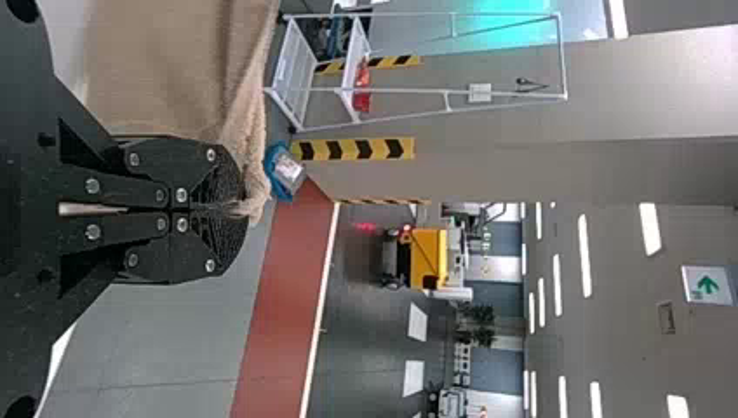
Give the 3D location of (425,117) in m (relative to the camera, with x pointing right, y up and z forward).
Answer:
(0.295, 0.521, 2.193)

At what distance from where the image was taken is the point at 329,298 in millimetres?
3156

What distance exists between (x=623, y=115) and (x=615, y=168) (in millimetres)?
327

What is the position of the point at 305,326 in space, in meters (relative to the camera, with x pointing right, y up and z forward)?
(-0.498, -0.858, 2.717)

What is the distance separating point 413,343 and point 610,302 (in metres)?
3.223

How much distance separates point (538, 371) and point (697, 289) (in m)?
9.305

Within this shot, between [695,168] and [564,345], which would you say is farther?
[564,345]

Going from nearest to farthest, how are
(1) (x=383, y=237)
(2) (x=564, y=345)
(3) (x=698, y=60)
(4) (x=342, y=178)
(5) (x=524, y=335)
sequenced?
(3) (x=698, y=60)
(4) (x=342, y=178)
(1) (x=383, y=237)
(2) (x=564, y=345)
(5) (x=524, y=335)

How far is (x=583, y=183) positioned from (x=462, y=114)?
34.98 inches

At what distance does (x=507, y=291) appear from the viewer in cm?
1441.5

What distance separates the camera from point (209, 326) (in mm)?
1748

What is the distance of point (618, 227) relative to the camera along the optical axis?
442.4 centimetres

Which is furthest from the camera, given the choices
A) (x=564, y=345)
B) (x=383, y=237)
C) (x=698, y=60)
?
(x=564, y=345)

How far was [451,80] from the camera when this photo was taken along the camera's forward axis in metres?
2.273

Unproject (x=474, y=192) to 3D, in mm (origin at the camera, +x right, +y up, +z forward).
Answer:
(681, 102, 2584)

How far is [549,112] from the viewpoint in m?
2.007

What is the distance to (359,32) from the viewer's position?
7.304ft

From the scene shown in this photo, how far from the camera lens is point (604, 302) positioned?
4.916 meters

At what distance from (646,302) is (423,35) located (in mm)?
3298

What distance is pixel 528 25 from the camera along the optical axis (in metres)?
2.213

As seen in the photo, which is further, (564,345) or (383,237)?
(564,345)

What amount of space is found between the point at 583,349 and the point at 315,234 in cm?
514.1

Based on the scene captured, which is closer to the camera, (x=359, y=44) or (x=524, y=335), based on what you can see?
(x=359, y=44)
